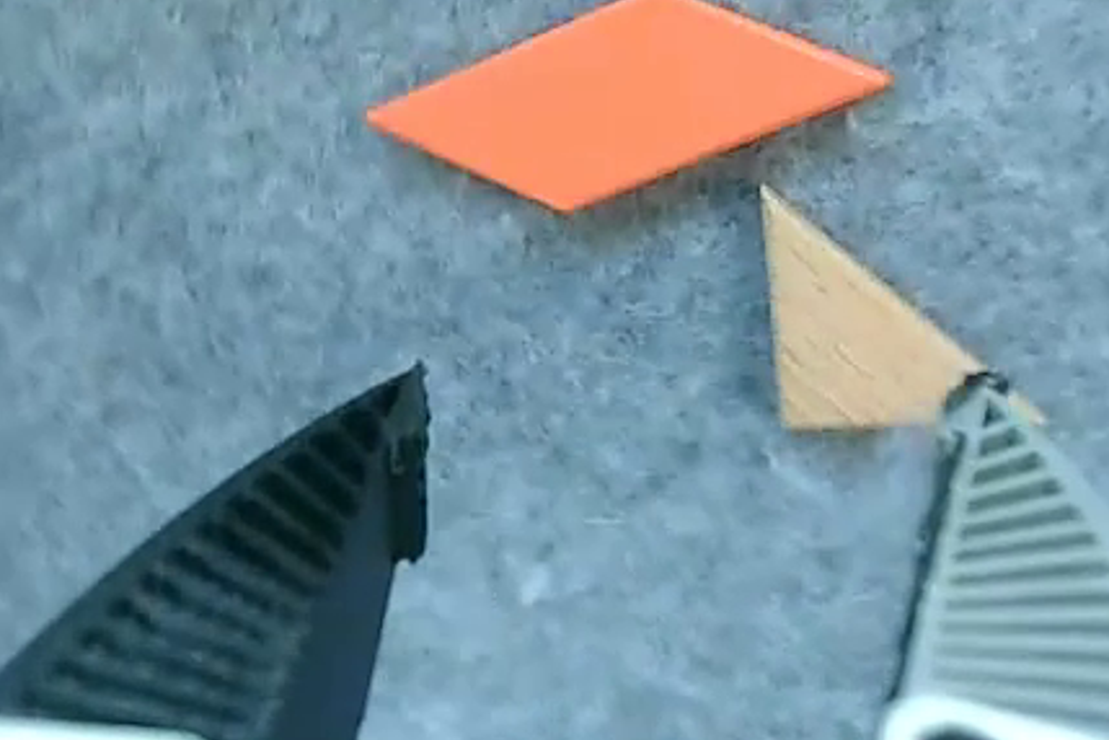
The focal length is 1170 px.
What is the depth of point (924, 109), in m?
0.16
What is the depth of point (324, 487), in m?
0.11
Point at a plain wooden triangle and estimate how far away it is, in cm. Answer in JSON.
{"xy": [846, 329], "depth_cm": 16.4}
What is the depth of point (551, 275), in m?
0.18
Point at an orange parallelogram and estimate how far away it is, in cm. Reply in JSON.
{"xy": [626, 91], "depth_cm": 16.6}
